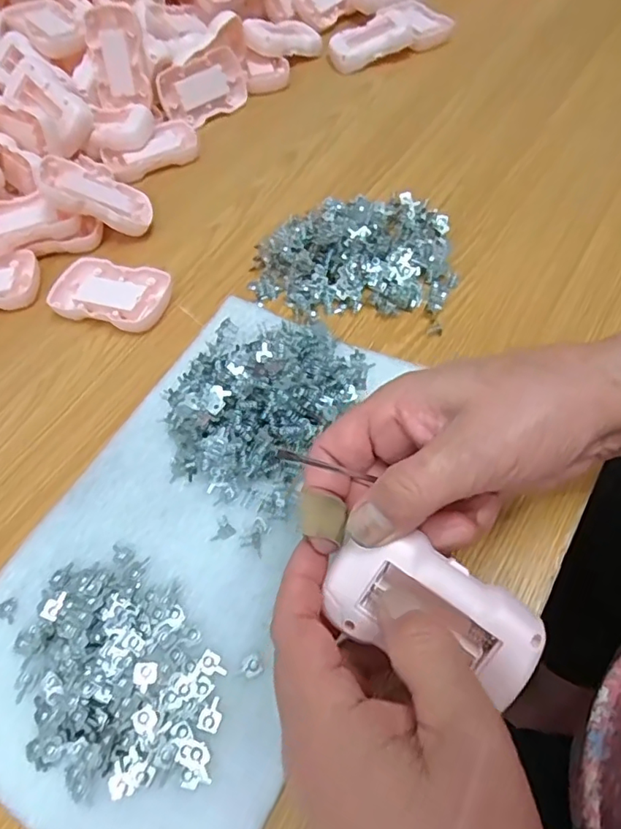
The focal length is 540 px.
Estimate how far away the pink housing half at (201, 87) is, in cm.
54.8
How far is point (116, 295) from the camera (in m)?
0.41
